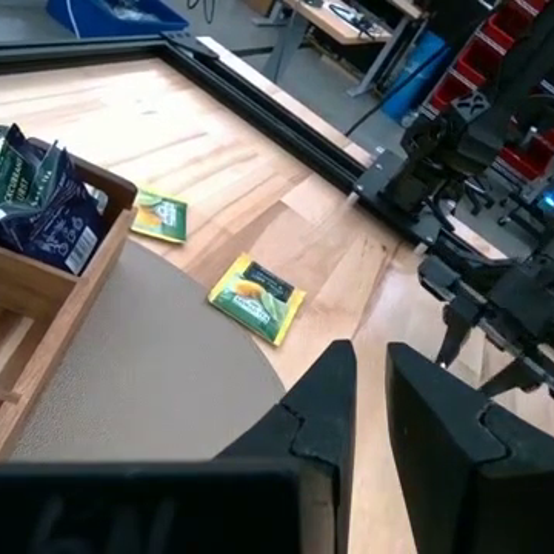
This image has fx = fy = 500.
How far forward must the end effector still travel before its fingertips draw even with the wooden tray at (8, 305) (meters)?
0.156 meters.
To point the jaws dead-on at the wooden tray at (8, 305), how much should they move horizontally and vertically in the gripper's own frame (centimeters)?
18.7 centimeters to the left, 5.1 centimeters down.
